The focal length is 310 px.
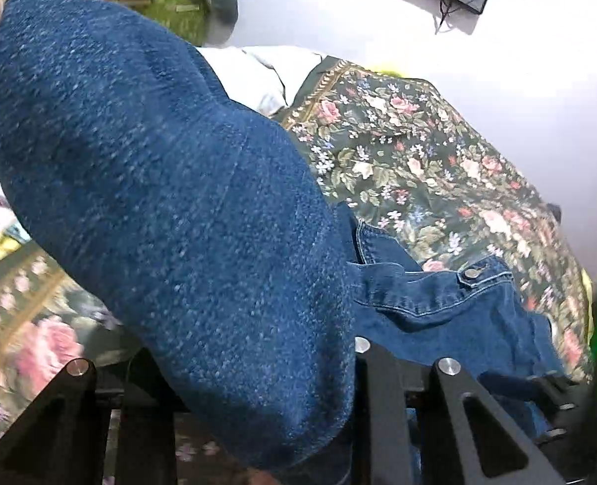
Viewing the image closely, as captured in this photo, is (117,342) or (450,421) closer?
(450,421)

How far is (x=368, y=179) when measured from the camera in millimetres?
393

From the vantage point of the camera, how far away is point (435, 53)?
1.08 metres

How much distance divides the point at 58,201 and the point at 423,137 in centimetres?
62.4

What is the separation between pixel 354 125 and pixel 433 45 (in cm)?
100.7

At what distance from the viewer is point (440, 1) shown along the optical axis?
35.47 inches

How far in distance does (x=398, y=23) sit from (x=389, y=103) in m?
0.85

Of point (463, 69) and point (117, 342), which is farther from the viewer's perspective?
point (463, 69)

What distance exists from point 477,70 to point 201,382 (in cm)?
153.2

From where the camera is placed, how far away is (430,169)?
54.4cm

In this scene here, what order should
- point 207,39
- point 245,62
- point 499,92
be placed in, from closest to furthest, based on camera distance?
point 245,62 → point 499,92 → point 207,39

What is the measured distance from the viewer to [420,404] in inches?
2.80

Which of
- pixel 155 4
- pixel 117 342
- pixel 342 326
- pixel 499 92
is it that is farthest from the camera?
pixel 499 92

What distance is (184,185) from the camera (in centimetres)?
5.1

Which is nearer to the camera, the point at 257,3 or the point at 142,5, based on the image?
the point at 142,5

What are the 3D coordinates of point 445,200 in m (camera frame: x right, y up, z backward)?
(0.205, 0.052, -0.386)

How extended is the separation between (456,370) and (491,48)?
150.3cm

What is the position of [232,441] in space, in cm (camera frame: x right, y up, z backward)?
(-1.6, -5.4, -6.8)

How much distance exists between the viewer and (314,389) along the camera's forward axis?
0.07 m

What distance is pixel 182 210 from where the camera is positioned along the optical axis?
0.166 feet

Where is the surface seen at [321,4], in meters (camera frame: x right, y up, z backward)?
(0.143, 1.078, -1.085)

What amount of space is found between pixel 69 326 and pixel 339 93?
1.872 ft

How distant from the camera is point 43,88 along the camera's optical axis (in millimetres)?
33
